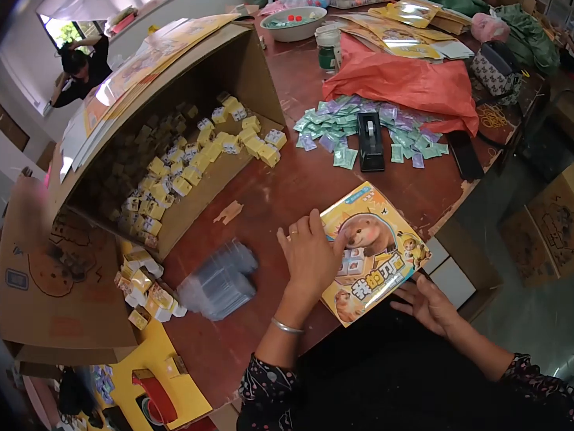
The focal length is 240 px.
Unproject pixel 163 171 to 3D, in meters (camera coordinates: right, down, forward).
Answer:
(-0.388, -0.133, 0.665)

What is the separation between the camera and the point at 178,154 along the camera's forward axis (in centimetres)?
67.3

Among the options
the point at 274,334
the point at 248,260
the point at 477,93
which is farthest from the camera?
the point at 477,93

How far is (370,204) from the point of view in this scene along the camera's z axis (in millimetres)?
427

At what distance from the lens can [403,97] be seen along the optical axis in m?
0.52

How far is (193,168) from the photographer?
63.5 centimetres

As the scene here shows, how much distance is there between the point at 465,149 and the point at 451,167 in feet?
0.28

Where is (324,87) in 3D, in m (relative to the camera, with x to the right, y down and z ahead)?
(0.101, -0.382, 0.640)

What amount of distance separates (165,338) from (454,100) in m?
0.96

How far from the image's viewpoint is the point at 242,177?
0.64 m

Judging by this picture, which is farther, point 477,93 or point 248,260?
point 477,93

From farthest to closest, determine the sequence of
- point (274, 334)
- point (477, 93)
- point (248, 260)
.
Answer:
point (477, 93) → point (248, 260) → point (274, 334)

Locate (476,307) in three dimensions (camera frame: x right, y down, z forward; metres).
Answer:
(0.613, 0.314, 0.566)

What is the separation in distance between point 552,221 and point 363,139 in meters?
0.87

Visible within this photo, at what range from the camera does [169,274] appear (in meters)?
0.59

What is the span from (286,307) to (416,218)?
1.136 feet

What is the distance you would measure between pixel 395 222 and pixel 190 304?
474 mm

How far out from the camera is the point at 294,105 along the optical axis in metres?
0.71

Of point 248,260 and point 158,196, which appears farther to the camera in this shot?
point 158,196

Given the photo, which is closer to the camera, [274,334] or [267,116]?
[274,334]

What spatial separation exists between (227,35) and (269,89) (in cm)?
19.7

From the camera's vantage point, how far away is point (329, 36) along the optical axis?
0.54 metres

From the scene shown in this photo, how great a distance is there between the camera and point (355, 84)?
1.996 ft
